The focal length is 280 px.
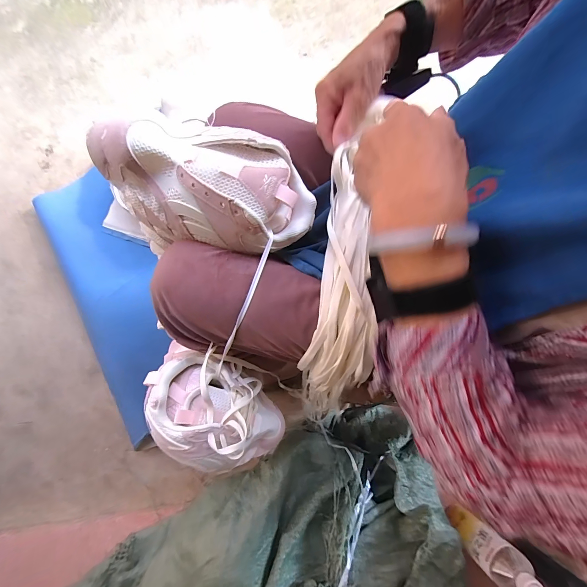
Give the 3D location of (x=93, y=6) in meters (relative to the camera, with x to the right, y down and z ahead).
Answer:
(-1.017, -1.457, 1.418)

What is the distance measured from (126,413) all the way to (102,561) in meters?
0.29

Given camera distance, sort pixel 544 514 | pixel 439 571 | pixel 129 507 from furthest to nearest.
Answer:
pixel 129 507 > pixel 439 571 > pixel 544 514

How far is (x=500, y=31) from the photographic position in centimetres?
31.1

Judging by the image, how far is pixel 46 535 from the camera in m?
0.62

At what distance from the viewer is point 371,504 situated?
0.52m

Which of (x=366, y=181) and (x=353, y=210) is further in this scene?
(x=353, y=210)

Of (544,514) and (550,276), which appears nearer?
(544,514)

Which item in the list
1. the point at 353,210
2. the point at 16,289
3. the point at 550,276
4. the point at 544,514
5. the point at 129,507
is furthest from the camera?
the point at 16,289

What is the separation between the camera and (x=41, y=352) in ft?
2.47

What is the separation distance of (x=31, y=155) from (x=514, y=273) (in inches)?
58.55

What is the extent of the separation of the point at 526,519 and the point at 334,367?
18.9 centimetres

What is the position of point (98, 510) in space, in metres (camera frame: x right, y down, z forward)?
(-0.435, 0.485, 0.623)

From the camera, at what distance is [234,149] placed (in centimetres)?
29.6

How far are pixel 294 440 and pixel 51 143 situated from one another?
53.29 inches

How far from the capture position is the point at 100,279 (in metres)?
0.78

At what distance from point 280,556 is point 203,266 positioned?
1.539ft

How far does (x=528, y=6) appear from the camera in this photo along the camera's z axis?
289 millimetres

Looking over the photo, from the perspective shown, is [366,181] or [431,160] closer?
[431,160]

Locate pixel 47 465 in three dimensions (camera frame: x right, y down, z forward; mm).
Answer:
(-587, 410, 665)

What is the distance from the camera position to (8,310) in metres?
0.80

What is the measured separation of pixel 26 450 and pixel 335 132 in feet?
3.17

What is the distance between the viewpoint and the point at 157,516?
0.61m
